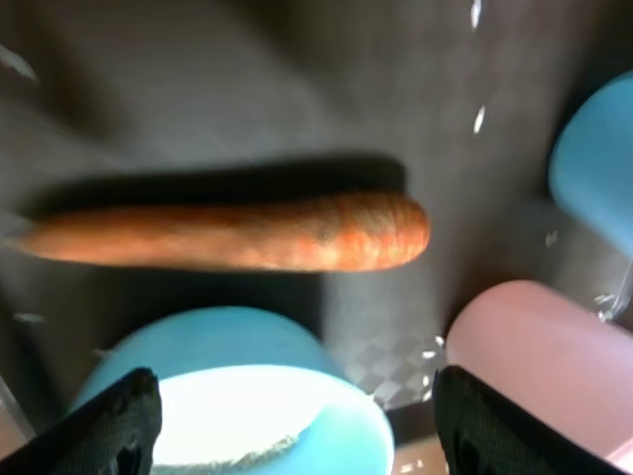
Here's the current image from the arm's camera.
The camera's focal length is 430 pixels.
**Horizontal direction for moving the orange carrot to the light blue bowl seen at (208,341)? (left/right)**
left

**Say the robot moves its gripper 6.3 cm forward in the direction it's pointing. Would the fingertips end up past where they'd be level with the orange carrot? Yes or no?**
Yes

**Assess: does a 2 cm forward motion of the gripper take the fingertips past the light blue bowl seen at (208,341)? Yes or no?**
No

